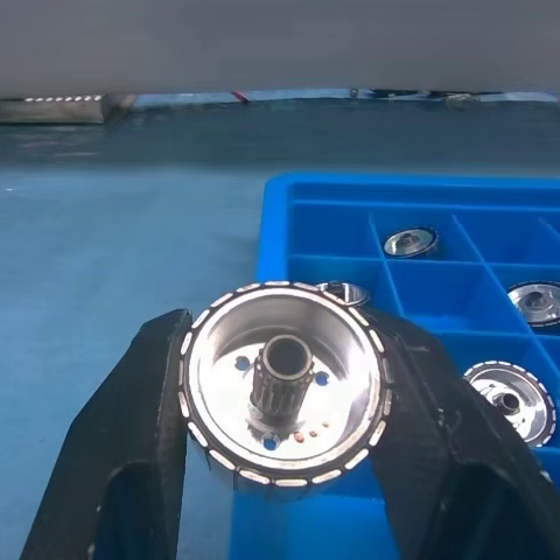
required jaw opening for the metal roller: 3.7 cm
